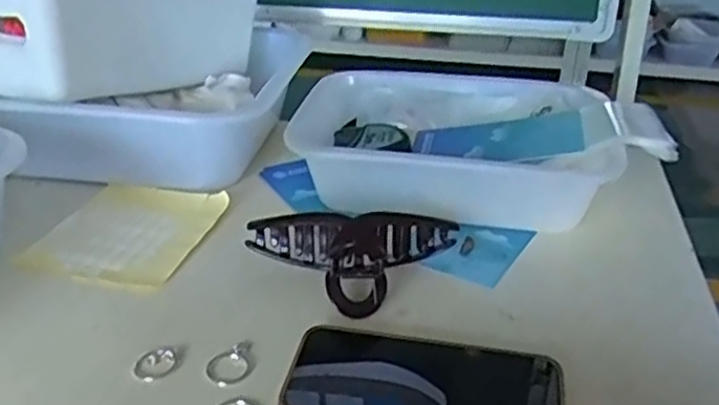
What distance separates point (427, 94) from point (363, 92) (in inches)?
2.33

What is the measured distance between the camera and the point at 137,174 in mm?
619

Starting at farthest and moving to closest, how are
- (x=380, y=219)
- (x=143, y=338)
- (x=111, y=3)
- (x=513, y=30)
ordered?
(x=513, y=30), (x=111, y=3), (x=380, y=219), (x=143, y=338)

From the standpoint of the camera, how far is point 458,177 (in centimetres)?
54.6

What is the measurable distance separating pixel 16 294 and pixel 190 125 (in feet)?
0.561

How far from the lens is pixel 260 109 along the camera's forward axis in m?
0.627

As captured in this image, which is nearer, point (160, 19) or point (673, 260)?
point (673, 260)

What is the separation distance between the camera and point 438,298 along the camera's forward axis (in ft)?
1.627

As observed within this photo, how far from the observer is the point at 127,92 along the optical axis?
646mm

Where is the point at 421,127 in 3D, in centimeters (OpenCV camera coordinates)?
(5.6, -6.7, 66.9)

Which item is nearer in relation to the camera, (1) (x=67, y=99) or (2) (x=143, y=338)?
(2) (x=143, y=338)

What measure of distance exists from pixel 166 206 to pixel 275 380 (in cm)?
23.2

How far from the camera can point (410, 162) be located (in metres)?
0.547

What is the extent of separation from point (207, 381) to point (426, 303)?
151 mm

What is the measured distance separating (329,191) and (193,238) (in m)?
0.111

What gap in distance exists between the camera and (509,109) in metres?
0.674

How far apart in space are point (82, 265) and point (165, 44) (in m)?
0.233

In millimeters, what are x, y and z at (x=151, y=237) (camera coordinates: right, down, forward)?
(-154, 26, 555)

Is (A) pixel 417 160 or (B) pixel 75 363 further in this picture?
(A) pixel 417 160

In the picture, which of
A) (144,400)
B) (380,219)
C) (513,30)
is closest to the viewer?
(144,400)

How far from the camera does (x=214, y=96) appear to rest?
2.219 ft

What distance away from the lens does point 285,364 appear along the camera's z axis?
42.6 cm

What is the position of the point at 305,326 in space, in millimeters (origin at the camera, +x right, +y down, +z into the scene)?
(-32, 74, 449)
